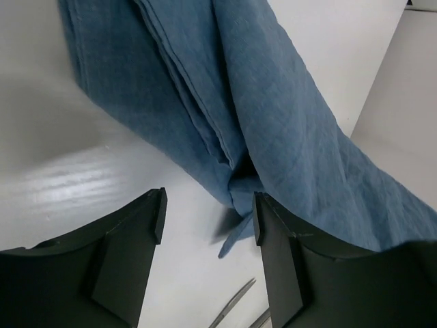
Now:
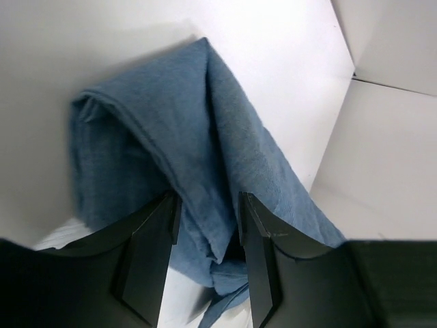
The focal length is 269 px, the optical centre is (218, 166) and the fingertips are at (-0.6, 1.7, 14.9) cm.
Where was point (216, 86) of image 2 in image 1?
out of view
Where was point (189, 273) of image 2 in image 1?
[202, 179]
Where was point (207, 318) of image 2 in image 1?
[229, 238]
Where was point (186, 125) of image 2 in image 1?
out of view
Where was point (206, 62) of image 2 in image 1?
out of view
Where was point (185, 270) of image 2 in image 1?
[197, 173]
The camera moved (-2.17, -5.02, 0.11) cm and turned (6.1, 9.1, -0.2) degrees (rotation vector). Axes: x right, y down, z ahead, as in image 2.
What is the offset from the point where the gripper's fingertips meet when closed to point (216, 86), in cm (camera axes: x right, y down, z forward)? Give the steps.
In image 1: out of view, so can't triangulate
Depth by eye ≈ 15.1 cm
Right of the camera = (x − centre x) × depth / focal length = (216 − 218) × 15.1 / 269 = -0.1 cm
Down from the camera = (y − centre y) × depth / focal length = (86 − 166) × 15.1 / 269 = -4.5 cm
From the fingertips = (right, down, depth) − fingertips = (-0.1, -4.5, 15.1) − (-0.6, 1.7, 14.9) = (0.5, -6.2, 0.2) cm
Between the fingers? no
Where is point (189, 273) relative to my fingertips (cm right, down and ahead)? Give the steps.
In image 1: (202, 179)
Lens distortion: small
With the camera's turn undone = (202, 179) rotated by (-6.1, -9.1, 0.2) degrees = (158, 209)
Parallax in y = 209 − 273 = -64 px
Pixels from centre = 209 − 166 = 43 px
Depth = (focal length × move down − pixels from centre × move ahead) / parallax = (269 × (-5.02) − 43 × 0.11) / (-64) = (-1350.38 − 4.73) / (-64) = -1355.11 / (-64) = 21.2 cm
Right of the camera = (x − centre x) × depth / focal length = (189 − 218) × 21.2 / 269 = -2.3 cm
Down from the camera = (y − centre y) × depth / focal length = (273 − 166) × 21.2 / 269 = 8.4 cm
From the fingertips = (right, down, depth) − fingertips = (-2.3, 8.4, 21.2) − (-0.6, 1.7, 14.9) = (-1.7, 6.7, 6.3) cm
Between the fingers? no
